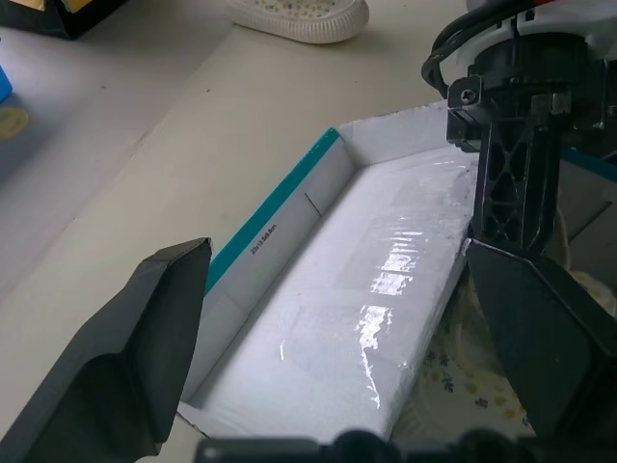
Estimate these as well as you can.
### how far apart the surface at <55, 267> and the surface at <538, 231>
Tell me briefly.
0.268 m

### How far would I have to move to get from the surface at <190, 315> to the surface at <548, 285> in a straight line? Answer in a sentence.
I get 0.075 m.

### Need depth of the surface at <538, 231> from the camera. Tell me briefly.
About 0.131 m from the camera.

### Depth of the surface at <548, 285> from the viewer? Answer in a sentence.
I'd say 0.072 m.

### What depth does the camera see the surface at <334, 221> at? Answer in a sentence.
The camera is 0.240 m from the surface at <334, 221>.

